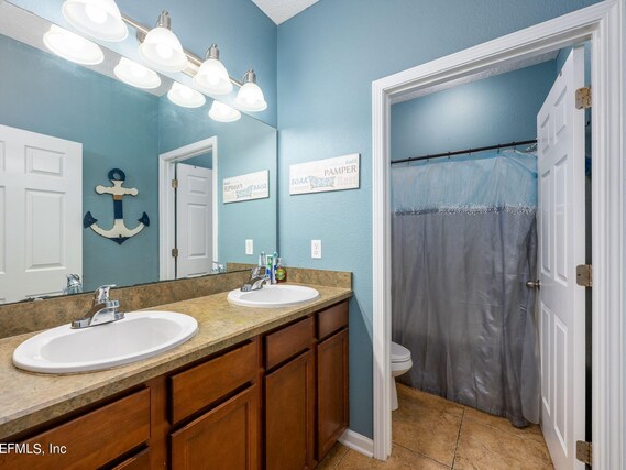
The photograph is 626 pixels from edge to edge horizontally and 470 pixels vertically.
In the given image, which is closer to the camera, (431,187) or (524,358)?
(524,358)

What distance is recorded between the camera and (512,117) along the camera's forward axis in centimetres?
236

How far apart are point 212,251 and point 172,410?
100cm

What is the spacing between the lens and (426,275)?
2.34 meters

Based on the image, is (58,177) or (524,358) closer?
(58,177)

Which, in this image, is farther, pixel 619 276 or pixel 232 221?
pixel 232 221

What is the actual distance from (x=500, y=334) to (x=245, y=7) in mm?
2691

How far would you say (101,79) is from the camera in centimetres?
116

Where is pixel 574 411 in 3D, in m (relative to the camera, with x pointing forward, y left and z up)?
(1.28, -1.09, -0.73)

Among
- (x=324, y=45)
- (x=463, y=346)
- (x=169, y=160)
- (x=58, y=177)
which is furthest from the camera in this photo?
(x=463, y=346)

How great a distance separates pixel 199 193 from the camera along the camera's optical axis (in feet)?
5.35

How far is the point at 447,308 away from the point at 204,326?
1.87 meters

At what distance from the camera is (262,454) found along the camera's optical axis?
1.11 metres

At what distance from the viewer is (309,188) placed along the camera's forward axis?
6.04 feet

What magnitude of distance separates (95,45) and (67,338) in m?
1.12

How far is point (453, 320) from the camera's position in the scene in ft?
7.29

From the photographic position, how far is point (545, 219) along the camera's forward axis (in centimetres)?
173

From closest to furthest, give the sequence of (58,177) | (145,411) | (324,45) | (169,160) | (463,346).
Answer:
(145,411) < (58,177) < (169,160) < (324,45) < (463,346)

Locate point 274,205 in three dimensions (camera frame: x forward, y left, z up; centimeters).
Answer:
(196, 27, 20)

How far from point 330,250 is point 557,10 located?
1.43 m

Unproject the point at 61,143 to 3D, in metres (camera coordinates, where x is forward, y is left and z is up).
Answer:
(1.03, 0.94, 0.34)

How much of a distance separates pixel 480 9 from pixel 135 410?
6.54 ft

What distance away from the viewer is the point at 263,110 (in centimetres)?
188
